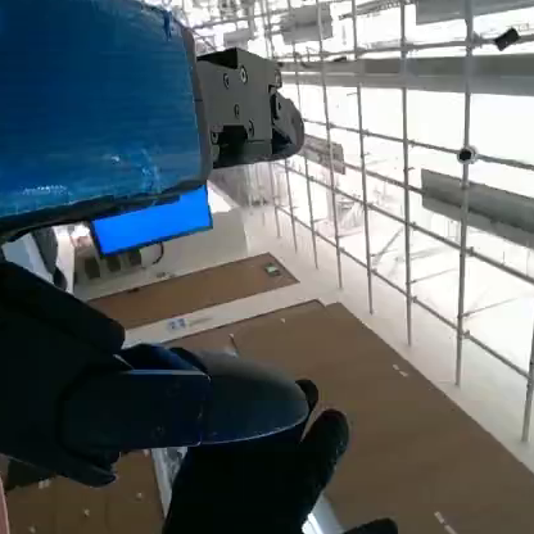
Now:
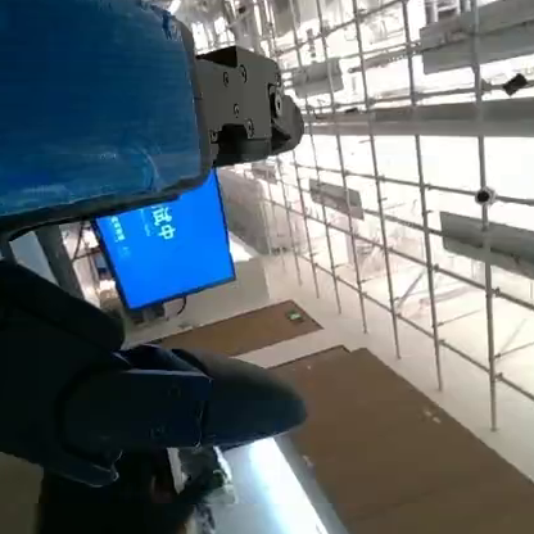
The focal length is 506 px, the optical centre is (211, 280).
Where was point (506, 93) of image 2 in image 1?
[497, 48]
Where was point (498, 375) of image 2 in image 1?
[465, 332]
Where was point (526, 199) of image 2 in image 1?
[508, 159]
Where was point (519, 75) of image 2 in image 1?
[511, 29]
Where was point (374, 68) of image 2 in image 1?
[365, 16]
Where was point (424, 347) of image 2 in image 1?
[396, 303]
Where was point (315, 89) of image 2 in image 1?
[303, 35]
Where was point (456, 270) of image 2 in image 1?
[433, 228]
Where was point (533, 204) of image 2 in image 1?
[513, 165]
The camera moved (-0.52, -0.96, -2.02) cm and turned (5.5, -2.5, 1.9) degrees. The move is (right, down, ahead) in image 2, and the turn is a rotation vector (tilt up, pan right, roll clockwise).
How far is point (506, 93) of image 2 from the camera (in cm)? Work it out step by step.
In image 1: (497, 48)
Lens distortion: small
With the camera's turn undone = (497, 48) rotated by (-5.5, 2.5, -1.9) degrees = (508, 90)
Parallax in y = 90 - 93 = -3 px, too small to triangulate
Estimated depth ≈ 249.8 cm
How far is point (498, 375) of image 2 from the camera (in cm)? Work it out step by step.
In image 1: (465, 332)
Lens distortion: small
With the camera's turn undone = (465, 332) rotated by (-5.5, 2.5, -1.9) degrees = (500, 374)
Parallax in x = 500 - 498 = 2 px, too small to triangulate
Estimated depth ≈ 318.9 cm
